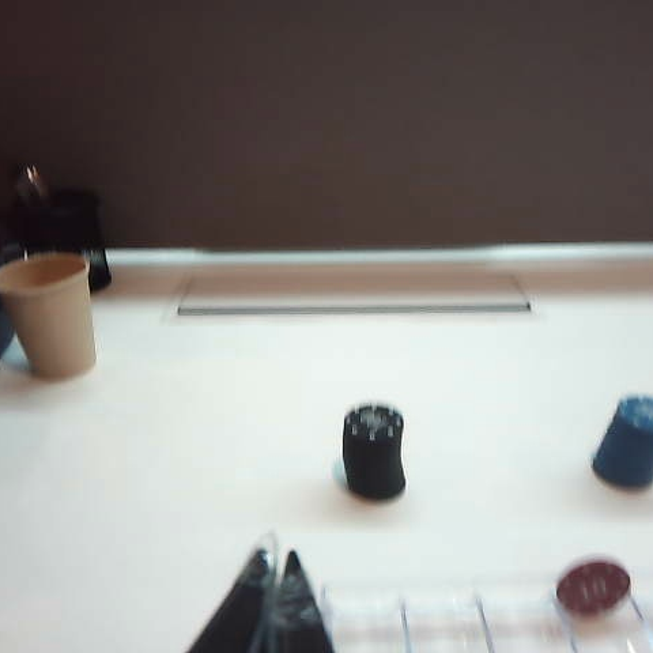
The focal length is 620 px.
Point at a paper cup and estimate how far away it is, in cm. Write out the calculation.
Pixel: (45, 313)
Opposite edges: (39, 254), (47, 379)
Apparent span = sqrt((47 - 39)**2 + (379 - 254)**2) = 125 px
Real span ~ 10.8 cm
Depth = focal length * real span / apparent span = 620 * 10.8 / 125 = 53.6 cm
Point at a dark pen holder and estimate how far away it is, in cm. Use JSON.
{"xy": [64, 225], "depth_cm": 64.7}
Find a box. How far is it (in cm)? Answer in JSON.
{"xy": [431, 618], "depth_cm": 32.6}
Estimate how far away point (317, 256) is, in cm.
78.2
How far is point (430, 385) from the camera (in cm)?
51.9
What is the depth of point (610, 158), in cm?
68.7
